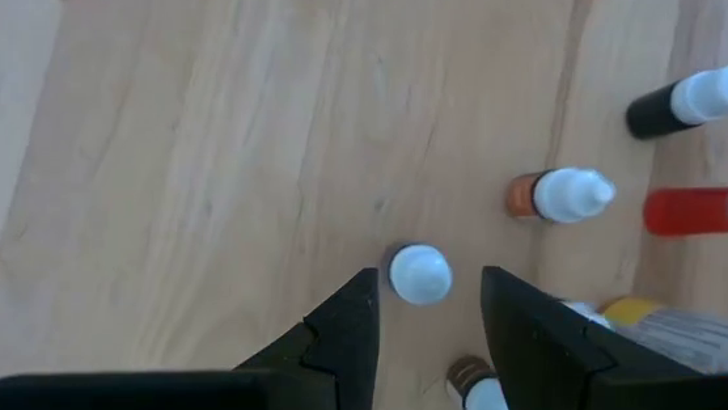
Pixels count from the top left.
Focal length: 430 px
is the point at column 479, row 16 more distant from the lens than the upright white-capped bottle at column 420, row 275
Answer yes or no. yes
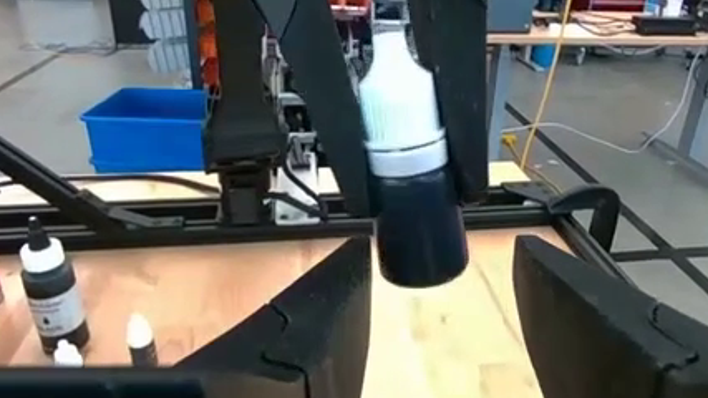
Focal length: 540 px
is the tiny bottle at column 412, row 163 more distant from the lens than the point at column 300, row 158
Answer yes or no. no
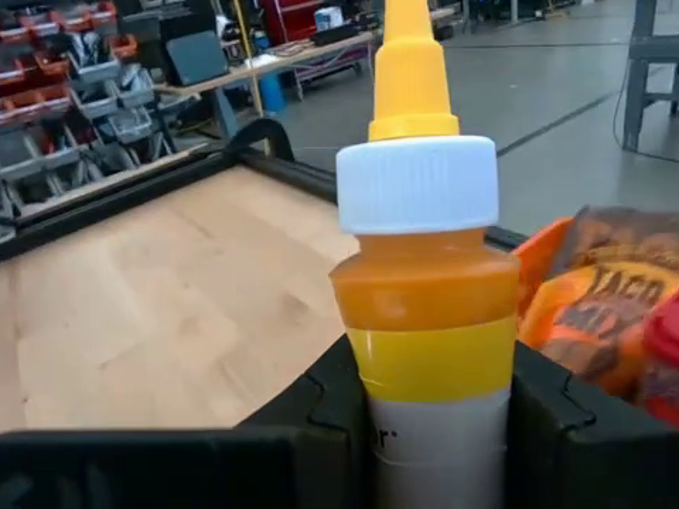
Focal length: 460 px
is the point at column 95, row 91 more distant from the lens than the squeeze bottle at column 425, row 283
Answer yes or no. yes
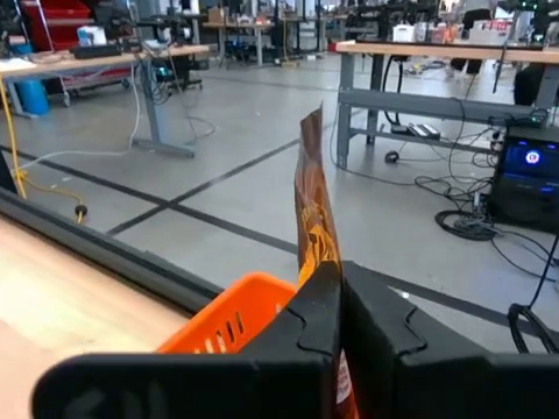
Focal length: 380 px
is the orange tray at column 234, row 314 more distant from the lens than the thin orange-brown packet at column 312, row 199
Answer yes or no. yes
